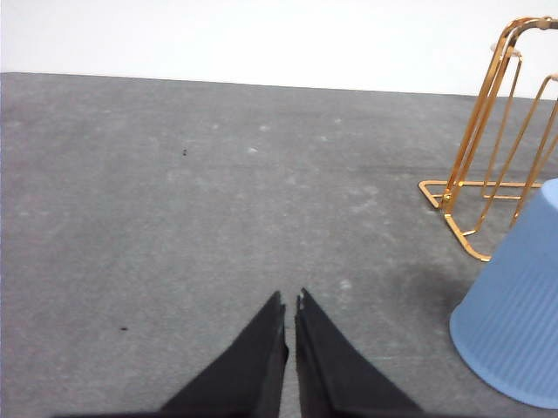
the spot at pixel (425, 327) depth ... 10.5 inches
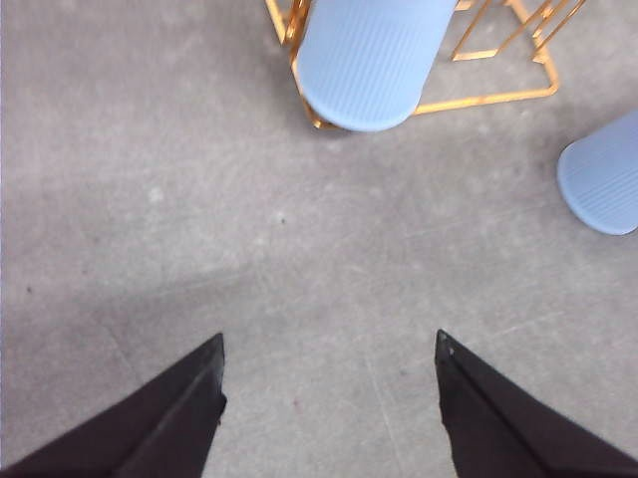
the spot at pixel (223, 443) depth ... 9.7 inches
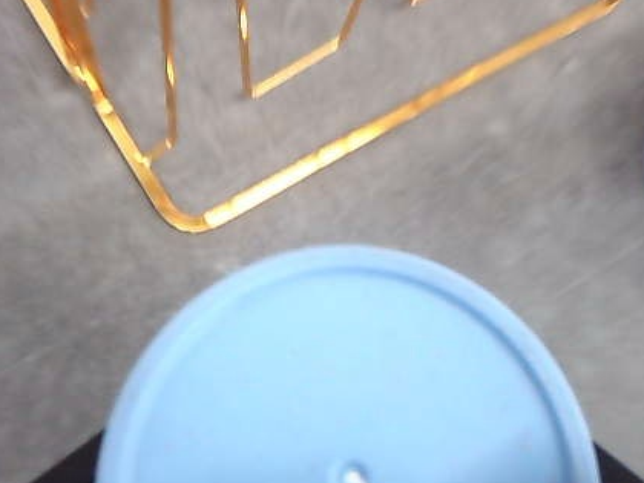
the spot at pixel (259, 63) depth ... 11.2 inches
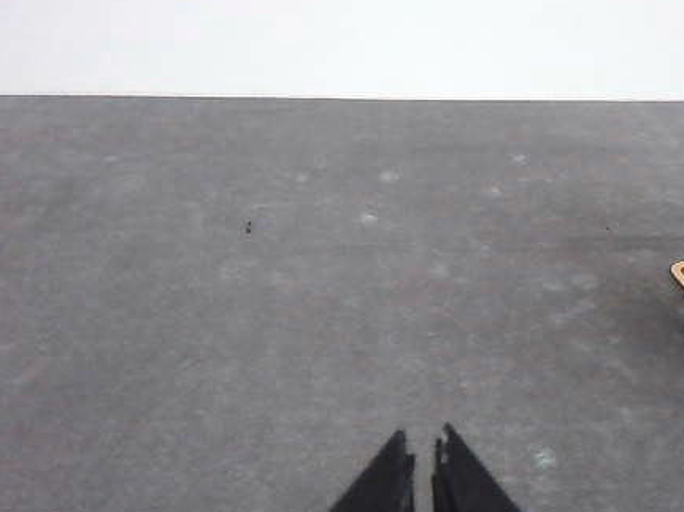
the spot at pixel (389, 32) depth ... 26.9 inches
